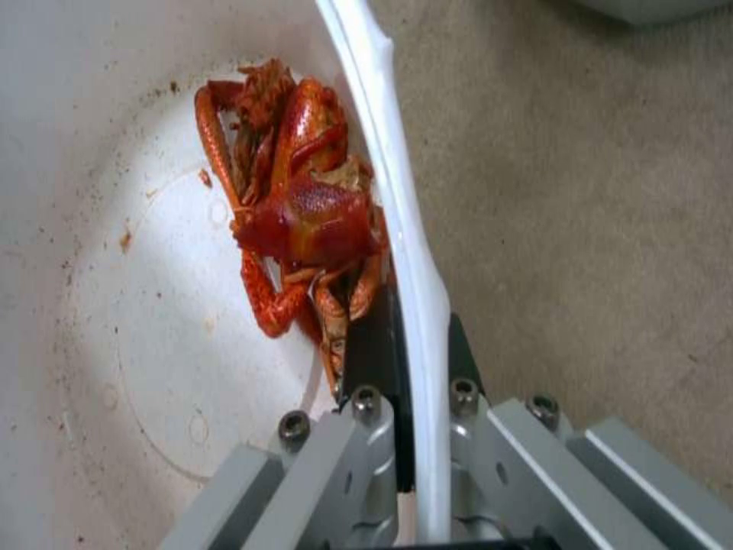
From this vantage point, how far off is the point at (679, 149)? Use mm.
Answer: 546 mm
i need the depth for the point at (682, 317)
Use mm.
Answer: 556 mm
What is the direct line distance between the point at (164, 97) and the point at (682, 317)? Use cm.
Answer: 69.5 cm
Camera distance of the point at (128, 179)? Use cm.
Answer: 20.2 cm
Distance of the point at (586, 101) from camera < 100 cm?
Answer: yes
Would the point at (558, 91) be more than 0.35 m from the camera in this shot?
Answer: yes
